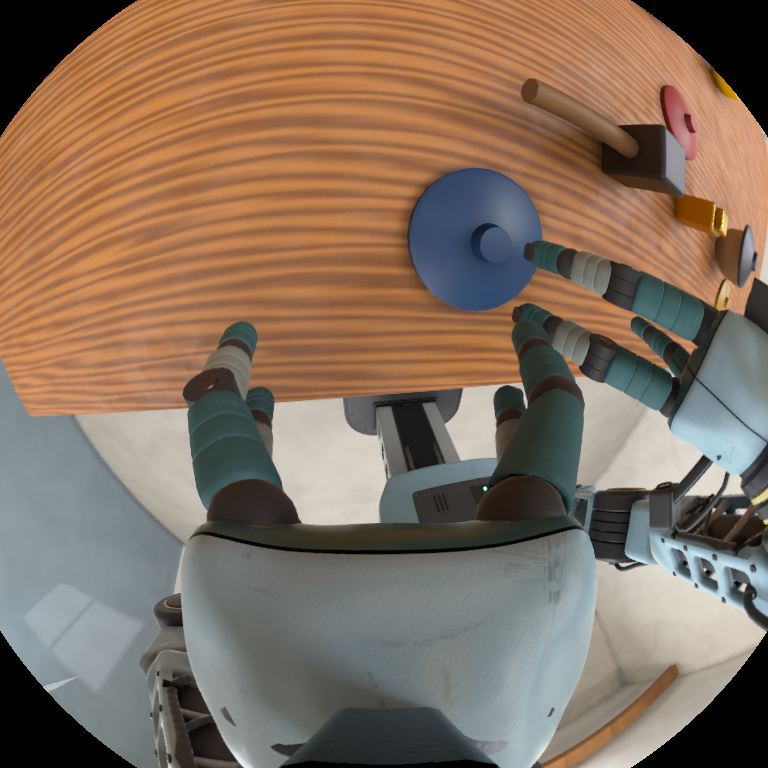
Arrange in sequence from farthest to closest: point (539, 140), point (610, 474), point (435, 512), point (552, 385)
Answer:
point (610, 474)
point (435, 512)
point (539, 140)
point (552, 385)

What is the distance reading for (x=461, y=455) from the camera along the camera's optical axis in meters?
1.614

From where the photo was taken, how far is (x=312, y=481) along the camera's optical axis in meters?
1.553

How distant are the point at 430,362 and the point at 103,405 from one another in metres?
0.351

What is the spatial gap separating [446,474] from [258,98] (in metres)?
0.570

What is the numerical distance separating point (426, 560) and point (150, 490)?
2445mm

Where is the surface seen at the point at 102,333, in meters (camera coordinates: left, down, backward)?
(0.253, -0.045, -0.151)

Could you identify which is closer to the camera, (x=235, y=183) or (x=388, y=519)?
(x=235, y=183)

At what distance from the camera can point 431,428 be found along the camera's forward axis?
85.8cm

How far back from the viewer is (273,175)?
0.126 m

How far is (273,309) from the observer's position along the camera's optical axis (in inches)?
7.00

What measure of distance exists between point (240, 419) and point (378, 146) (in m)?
0.171

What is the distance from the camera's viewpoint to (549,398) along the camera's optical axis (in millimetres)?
64

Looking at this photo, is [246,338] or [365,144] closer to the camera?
[246,338]

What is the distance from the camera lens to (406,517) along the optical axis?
437 mm

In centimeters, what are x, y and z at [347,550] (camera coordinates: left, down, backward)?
(0.5, 2.2, -3.1)

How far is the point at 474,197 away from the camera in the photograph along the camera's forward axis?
0.462ft

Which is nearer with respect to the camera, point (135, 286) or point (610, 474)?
point (135, 286)

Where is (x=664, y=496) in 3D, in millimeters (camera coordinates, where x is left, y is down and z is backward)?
(-156, 63, -86)

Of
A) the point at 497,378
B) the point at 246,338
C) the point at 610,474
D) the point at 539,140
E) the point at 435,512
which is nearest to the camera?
the point at 246,338

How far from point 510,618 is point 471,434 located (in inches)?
62.62

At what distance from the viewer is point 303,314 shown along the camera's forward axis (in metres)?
0.184

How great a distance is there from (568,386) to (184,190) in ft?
0.758
